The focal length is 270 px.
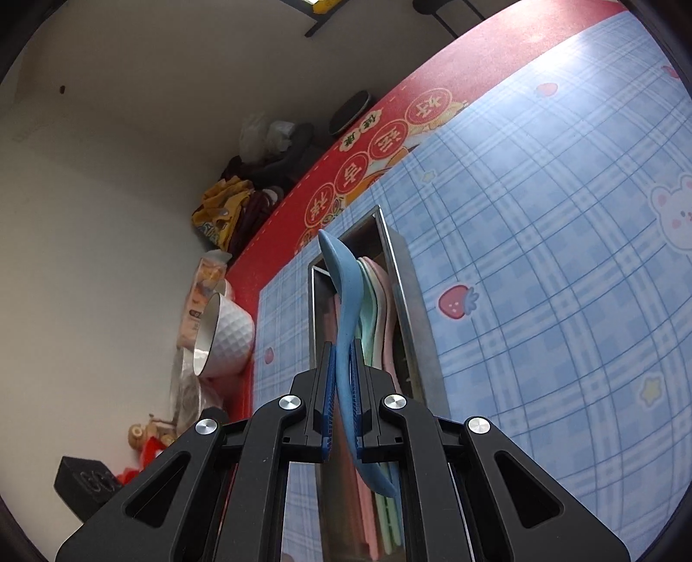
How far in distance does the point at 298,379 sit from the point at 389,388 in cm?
3.4

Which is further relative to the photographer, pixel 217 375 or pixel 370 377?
pixel 217 375

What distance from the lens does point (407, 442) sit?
62mm

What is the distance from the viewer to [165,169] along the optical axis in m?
0.900

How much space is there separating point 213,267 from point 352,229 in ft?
2.017

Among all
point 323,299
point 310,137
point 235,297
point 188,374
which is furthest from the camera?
point 310,137

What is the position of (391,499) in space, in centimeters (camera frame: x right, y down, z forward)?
(3.5, 14.9, 14.2)

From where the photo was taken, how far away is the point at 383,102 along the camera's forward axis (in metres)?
0.365

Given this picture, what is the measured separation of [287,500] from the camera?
21.9 centimetres

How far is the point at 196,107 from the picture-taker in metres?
0.856

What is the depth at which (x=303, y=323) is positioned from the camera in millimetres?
312

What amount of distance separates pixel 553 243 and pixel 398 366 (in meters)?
0.129

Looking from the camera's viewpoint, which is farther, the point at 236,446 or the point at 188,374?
the point at 188,374

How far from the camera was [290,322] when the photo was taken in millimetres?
334

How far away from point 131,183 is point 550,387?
4.031ft

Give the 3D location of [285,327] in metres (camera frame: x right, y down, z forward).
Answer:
(-0.072, 0.052, 0.342)

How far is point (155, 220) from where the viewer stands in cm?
78.2
